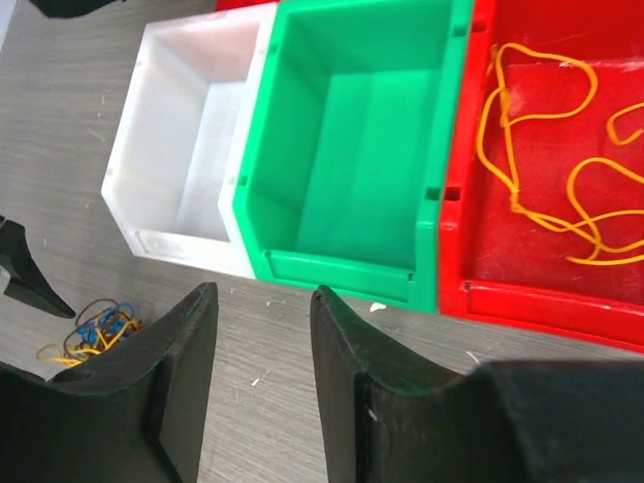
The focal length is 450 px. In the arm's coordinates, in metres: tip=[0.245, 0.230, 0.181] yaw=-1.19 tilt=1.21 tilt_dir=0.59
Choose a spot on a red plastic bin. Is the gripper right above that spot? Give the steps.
Red plastic bin: at (635, 307)
Where the gripper would land: (388, 332)
Gap right in the image ≈ 0.123 m
Gap up in the image ≈ 0.003 m
Image right, in the arm's axes = (cos(yaw), sin(yaw)) = (cos(-1.19), sin(-1.19)) = (0.372, -0.928)
Image up, in the arm's axes = (-sin(yaw), cos(yaw)) = (0.928, 0.372)
Move = gap right * image right + gap up * image up = 0.123 * (0.372, -0.928) + 0.003 * (0.928, 0.372) = (0.049, -0.113) m
Goal = tip + move = (0.245, 0.230) + (0.049, -0.113) = (0.294, 0.117) m
Distance to move = sqrt(0.049^2 + (-0.113)^2) = 0.123 m
Lined up (within 0.02 m)? 0.123 >= 0.02, so no
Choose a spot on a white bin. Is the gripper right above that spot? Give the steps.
White bin: at (192, 95)
Where the gripper would land: (388, 332)
Gap right in the image ≈ -0.150 m
Gap up in the image ≈ 0.210 m
Image right, in the arm's axes = (cos(yaw), sin(yaw)) = (cos(-1.19), sin(-1.19)) = (0.372, -0.928)
Image up, in the arm's axes = (-sin(yaw), cos(yaw)) = (0.928, 0.372)
Move = gap right * image right + gap up * image up = -0.150 * (0.372, -0.928) + 0.210 * (0.928, 0.372) = (0.139, 0.217) m
Goal = tip + move = (0.245, 0.230) + (0.139, 0.217) = (0.384, 0.447) m
Distance to move = sqrt(0.139^2 + 0.217^2) = 0.258 m
Lined up (within 0.02 m)? 0.258 >= 0.02, so no
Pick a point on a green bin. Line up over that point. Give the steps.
Green bin: at (337, 198)
Where the gripper would land: (388, 332)
Gap right in the image ≈ -0.029 m
Gap up in the image ≈ 0.097 m
Image right, in the arm's axes = (cos(yaw), sin(yaw)) = (cos(-1.19), sin(-1.19)) = (0.372, -0.928)
Image up, in the arm's axes = (-sin(yaw), cos(yaw)) = (0.928, 0.372)
Move = gap right * image right + gap up * image up = -0.029 * (0.372, -0.928) + 0.097 * (0.928, 0.372) = (0.079, 0.063) m
Goal = tip + move = (0.245, 0.230) + (0.079, 0.063) = (0.324, 0.293) m
Distance to move = sqrt(0.079^2 + 0.063^2) = 0.101 m
Lined up already (within 0.02 m)? 0.101 >= 0.02, so no
